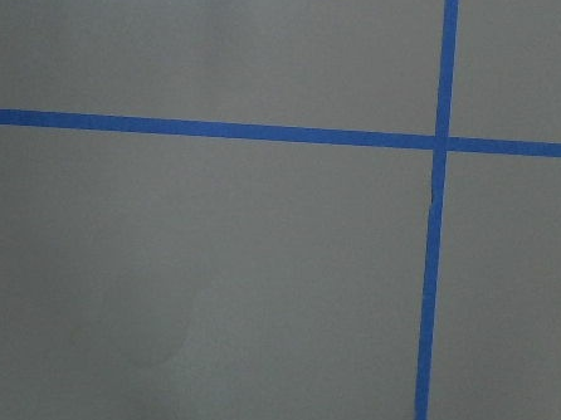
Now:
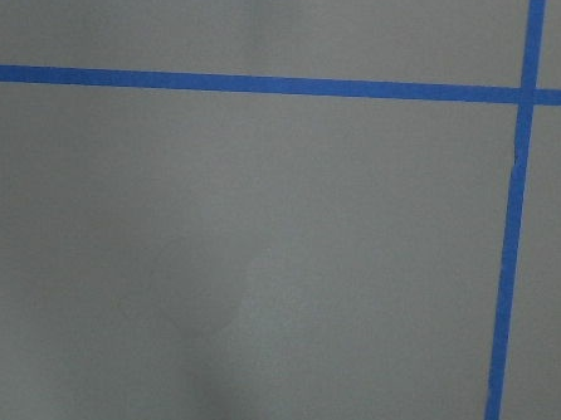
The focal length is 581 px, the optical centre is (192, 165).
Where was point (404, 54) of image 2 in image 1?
[334, 105]
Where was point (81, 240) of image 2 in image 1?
[34, 275]
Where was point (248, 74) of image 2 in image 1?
[195, 120]
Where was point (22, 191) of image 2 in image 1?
out of view
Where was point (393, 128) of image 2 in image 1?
[325, 171]
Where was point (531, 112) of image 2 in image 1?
[445, 158]
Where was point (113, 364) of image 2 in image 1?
[64, 396]
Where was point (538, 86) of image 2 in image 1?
[450, 134]
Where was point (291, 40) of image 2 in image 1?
[234, 90]
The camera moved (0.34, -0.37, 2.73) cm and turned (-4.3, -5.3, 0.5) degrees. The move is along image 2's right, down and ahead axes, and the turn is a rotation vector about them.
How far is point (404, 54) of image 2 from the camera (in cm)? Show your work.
Same point in image 1: (334, 105)
Lens distortion: small
With the camera's turn undone = (334, 105) rotated by (4.3, 5.3, -0.5) degrees = (394, 57)
Disparity in x = 394 − 404 = -10 px
Pixels from centre = 394 − 192 = 202 px
Depth = (focal length × move right − pixels from centre × move ahead) / disparity = (581 × 0.34 − 202 × 2.73) / (-10) = (197.54 − 551.46) / (-10) = -353.92 / (-10) = 35.4 cm
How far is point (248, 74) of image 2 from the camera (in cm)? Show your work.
Same point in image 1: (195, 120)
Lens distortion: small
With the camera's turn undone = (195, 120) rotated by (4.3, 5.3, -0.5) degrees = (249, 75)
Disparity in x = 249 − 248 = 1 px, too small to triangulate
Depth ≈ 35.8 cm
